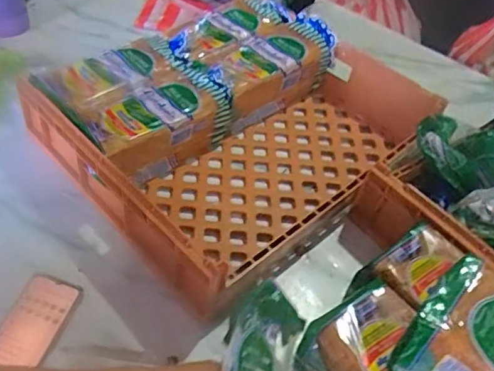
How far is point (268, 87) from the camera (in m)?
0.875
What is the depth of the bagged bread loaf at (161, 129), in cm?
81.9
